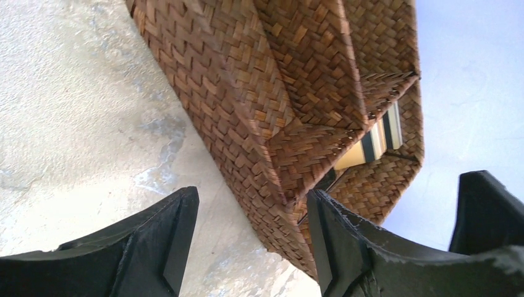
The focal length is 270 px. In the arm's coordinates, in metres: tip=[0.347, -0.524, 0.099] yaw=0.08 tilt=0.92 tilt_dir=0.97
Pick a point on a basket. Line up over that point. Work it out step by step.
Basket: at (290, 70)
Where the gripper would land: (192, 167)
Offset right in the image ≈ 0.080 m
Offset up in the image ≈ 0.077 m
Image right, in the arm's axes = (cos(yaw), sin(yaw)) = (cos(0.08), sin(0.08)) = (0.997, 0.080)
Image up, in the arm's axes = (-sin(yaw), cos(yaw)) = (-0.080, 0.997)
Move = offset right × image right + offset up × image up = 0.080 × (0.997, 0.080) + 0.077 × (-0.080, 0.997) = (0.074, 0.083) m
Target = tip + move = (0.347, -0.524) + (0.074, 0.083) = (0.421, -0.441) m
Length of the move = √(0.074² + 0.083²) = 0.111 m
Already lined up (within 0.02 m)? 0.111 ≥ 0.02, so no
